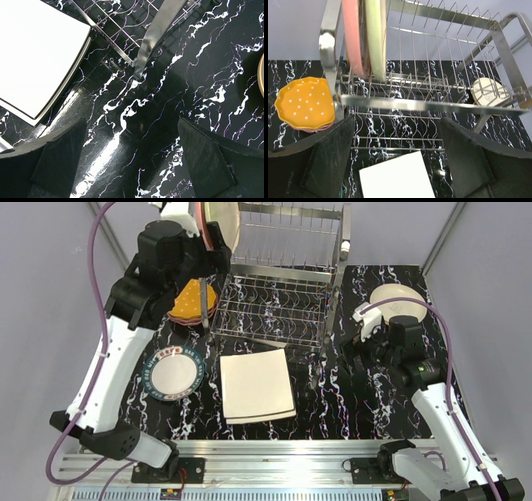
Input: If the gripper moves 20 cm in the direction it points, is it still short of the plates near (369,37), or not? Return a boolean.
Output: False
Input: Does the plates near (369,37) lie on the left-hand or right-hand side of the gripper?
Output: Left
